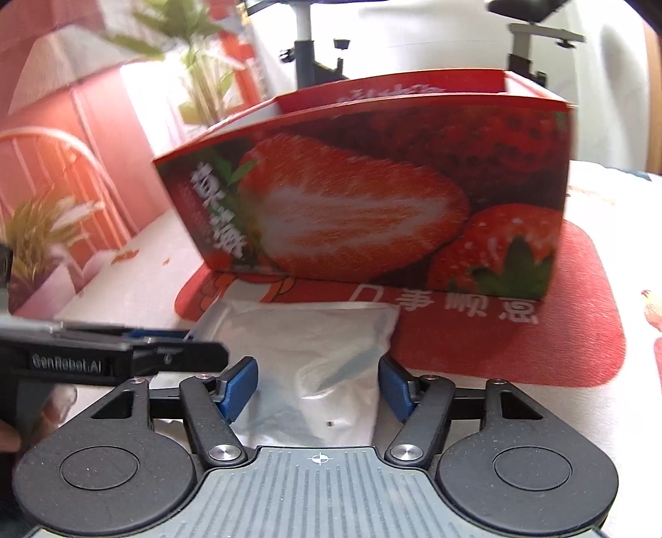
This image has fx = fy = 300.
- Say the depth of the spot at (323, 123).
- ~6.0 in
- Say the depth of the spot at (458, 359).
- ~6.4 in
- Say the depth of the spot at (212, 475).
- ~1.9 in
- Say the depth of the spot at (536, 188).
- ~4.9 in
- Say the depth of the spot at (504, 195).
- ~5.3 in
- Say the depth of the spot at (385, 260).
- ~8.0 in
